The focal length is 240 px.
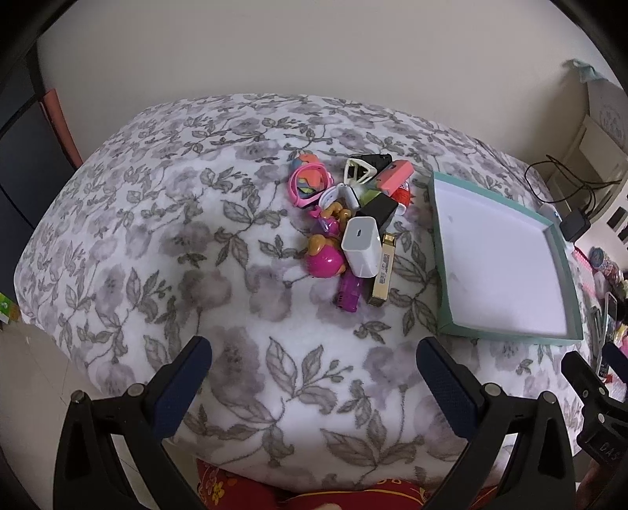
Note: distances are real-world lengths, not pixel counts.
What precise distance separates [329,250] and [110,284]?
0.285 metres

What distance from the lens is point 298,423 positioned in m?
0.180

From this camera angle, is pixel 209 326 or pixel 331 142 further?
pixel 331 142

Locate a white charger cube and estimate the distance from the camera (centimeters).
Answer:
(361,246), 20.3 centimeters

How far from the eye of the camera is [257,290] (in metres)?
0.241

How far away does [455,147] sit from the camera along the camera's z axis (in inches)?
15.88

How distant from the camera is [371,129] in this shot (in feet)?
1.332

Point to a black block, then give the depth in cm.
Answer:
(376,209), 24.8 cm

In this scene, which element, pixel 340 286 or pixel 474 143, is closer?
pixel 340 286

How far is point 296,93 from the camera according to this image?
0.500m

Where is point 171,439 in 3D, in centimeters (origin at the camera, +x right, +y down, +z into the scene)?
(-13.6, 16.4, 15.9)

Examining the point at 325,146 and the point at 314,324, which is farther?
the point at 325,146

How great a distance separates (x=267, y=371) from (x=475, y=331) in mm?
205

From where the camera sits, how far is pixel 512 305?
0.233 metres

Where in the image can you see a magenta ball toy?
[326,264]

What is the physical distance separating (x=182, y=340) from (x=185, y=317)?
2.5cm

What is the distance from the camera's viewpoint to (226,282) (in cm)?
24.4

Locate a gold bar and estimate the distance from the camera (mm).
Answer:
(382, 274), 231 mm

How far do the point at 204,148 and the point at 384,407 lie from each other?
1.550 ft

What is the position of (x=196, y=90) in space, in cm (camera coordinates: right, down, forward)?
(-35.2, -54.5, 51.5)

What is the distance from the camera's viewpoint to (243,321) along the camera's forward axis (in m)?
0.224
